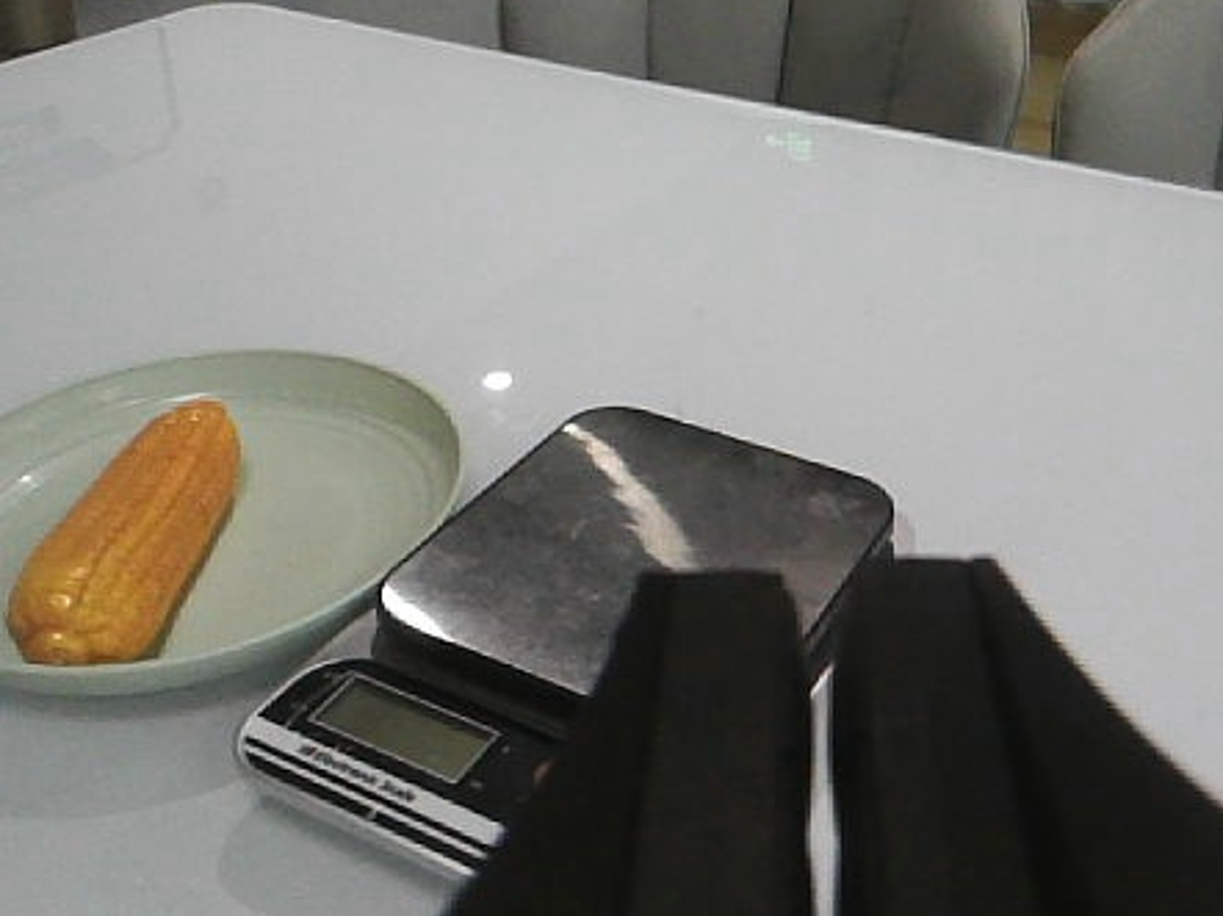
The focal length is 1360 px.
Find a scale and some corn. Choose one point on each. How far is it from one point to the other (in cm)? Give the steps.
Scale: at (424, 723), depth ≈ 40.7 cm
Corn: at (98, 593), depth ≈ 42.6 cm
Gap across the image ≈ 11.2 cm
Depth gap = 42.6 - 40.7 = 1.9 cm
Total distance = √(gap across the image² + depth gap²) = √(11.2² + 1.9²) = 11.4 cm
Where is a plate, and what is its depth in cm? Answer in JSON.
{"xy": [350, 449], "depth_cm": 56.0}
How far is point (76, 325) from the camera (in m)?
0.656
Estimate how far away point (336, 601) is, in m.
0.442
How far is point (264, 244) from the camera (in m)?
0.740
